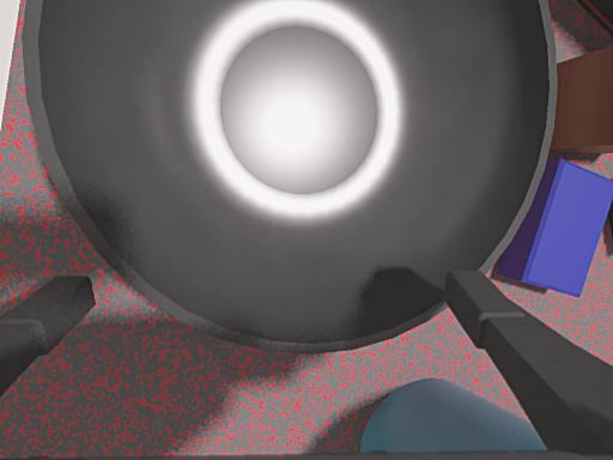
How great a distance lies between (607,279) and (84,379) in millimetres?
224

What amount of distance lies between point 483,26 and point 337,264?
0.091 meters

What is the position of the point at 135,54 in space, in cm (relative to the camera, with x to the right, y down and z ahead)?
(-4.8, -4.9, 11.2)

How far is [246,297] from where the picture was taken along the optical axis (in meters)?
0.119

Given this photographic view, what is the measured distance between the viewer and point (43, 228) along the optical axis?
12.3 cm

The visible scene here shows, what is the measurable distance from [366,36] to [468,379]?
0.477ft

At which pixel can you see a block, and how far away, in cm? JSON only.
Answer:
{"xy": [559, 229], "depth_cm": 15.7}

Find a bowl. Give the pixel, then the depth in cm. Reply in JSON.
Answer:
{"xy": [293, 152], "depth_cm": 13.7}

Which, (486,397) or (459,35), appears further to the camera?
(486,397)

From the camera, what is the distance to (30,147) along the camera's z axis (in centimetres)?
11.9

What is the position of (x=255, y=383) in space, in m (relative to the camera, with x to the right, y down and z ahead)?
(-0.019, 0.057, 0.148)

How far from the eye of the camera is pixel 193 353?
140 mm

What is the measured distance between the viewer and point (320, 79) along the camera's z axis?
0.136m

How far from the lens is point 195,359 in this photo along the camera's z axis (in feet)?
0.462

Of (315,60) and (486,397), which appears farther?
(486,397)

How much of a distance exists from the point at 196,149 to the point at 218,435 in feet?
0.337

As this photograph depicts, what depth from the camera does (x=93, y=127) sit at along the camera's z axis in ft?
0.338

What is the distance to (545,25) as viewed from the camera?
0.117 metres
